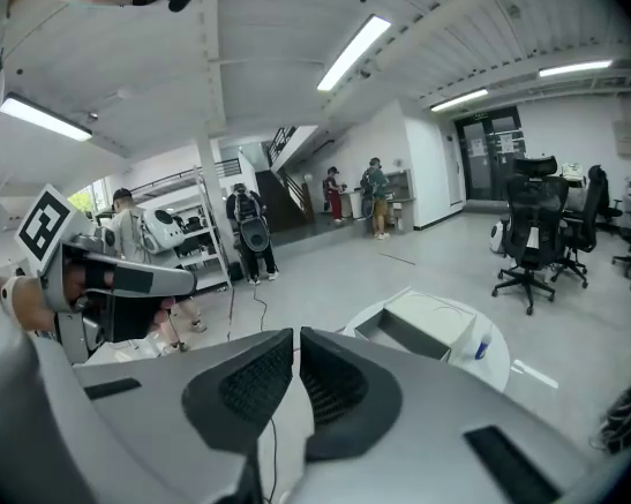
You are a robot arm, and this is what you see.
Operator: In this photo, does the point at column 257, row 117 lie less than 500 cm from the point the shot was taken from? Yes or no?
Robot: yes
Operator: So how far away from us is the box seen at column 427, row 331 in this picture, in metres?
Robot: Looks like 0.390 m.
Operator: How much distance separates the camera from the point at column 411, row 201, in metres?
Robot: Depth: 3.263 m.
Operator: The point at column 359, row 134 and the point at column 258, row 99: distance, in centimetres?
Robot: About 266.0 cm, straight-line.
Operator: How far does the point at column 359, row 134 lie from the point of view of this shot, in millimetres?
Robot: It's about 3755 mm away.
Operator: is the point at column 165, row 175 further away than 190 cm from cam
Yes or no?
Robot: yes
